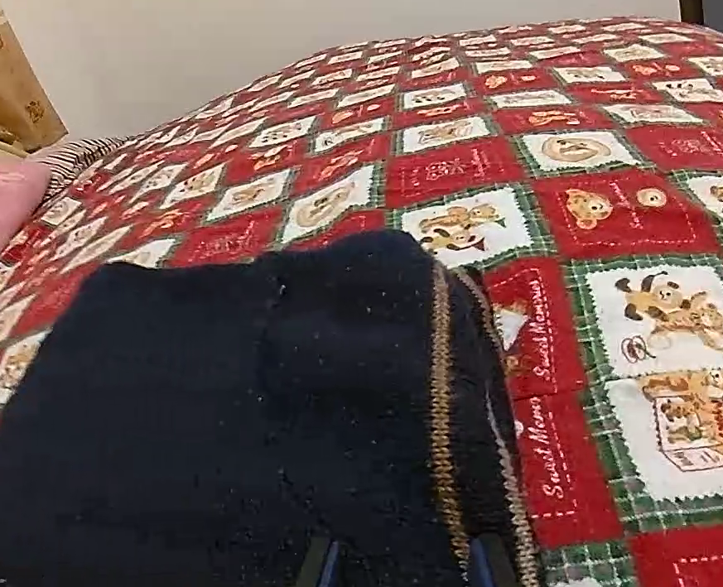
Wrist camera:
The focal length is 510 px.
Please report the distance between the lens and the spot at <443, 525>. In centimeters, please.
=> 11.7 cm.
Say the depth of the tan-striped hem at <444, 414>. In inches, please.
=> 5.5 in.
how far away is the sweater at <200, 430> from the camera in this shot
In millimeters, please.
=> 166 mm.
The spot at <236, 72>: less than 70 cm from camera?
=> No.
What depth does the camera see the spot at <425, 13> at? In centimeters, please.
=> 173.4 cm.
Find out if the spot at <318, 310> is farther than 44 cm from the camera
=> No.
